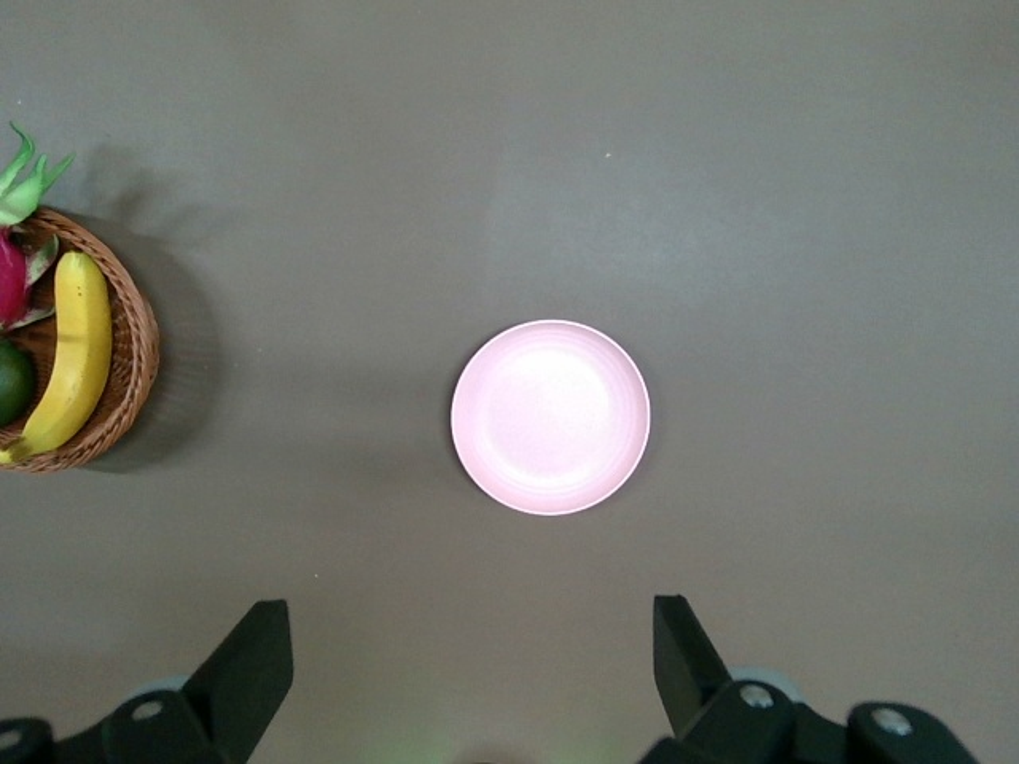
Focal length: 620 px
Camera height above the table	62 cm
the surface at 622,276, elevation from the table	0 cm
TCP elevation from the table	47 cm
